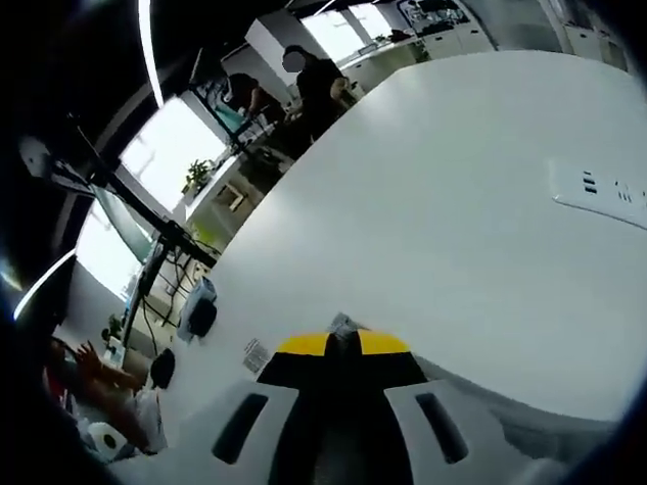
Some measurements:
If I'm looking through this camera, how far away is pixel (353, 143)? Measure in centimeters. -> Looks like 33.1 centimeters.
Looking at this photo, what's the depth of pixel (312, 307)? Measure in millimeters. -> Pixel (312, 307) sits about 178 millimeters away.
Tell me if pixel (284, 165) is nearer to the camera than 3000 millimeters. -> Yes
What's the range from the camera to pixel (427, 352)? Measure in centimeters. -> 10.1 centimeters from the camera.
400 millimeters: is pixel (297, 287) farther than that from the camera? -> No
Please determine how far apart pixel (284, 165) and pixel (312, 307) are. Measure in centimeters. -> About 201.0 centimeters.
